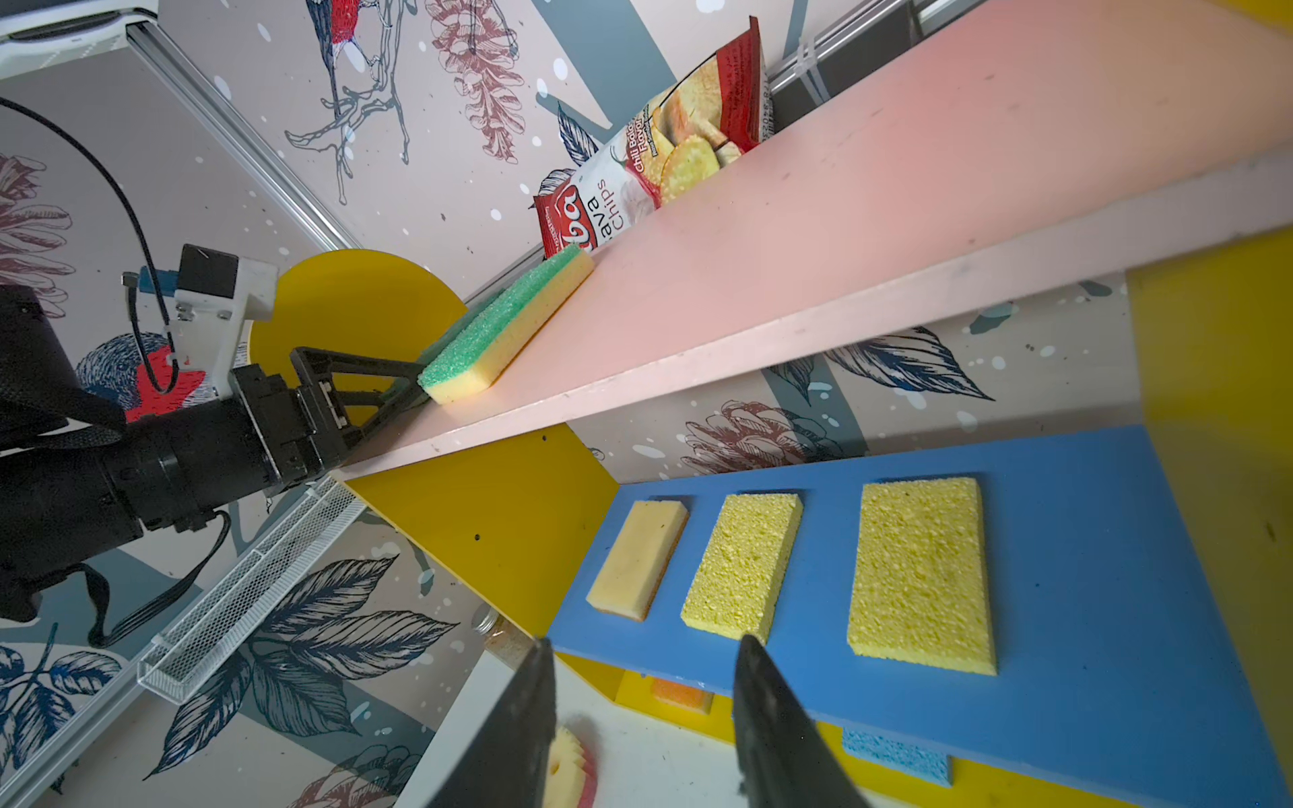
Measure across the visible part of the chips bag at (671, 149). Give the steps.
Actual size: about 26.7 cm
Opposite edges: (546, 254), (764, 73)
Apparent size = sqrt((764 - 546)^2 + (254 - 73)^2) = 283 px
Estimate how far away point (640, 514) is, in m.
0.505
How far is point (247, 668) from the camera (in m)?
0.620
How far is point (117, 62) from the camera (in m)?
0.625
